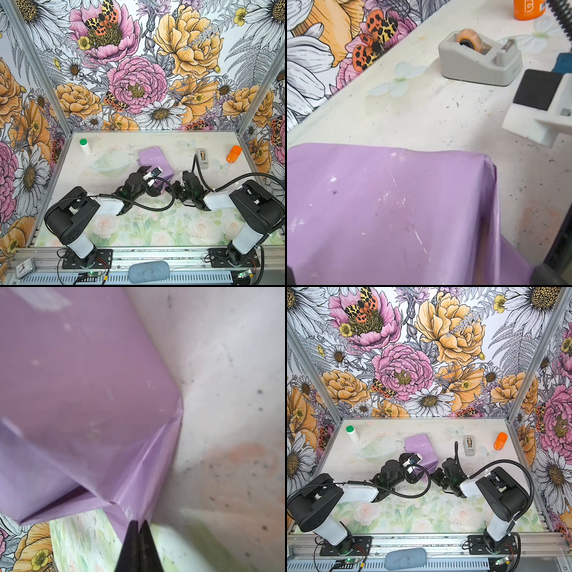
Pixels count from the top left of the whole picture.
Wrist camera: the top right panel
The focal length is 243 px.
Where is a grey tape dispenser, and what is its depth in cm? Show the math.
Position in the image: (481, 59)
Opposite edges: (438, 50), (522, 63)
Apparent size = √((522 - 438)² + (63 - 50)²) = 85 px
True size ≈ 12.3 cm
Distance = focal length · true size / apparent size = 243 · 12.3 / 85 = 35.2 cm
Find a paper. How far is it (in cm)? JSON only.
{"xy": [376, 233], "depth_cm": 15.7}
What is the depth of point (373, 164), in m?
0.200
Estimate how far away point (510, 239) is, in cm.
20.5
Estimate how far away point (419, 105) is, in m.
0.374
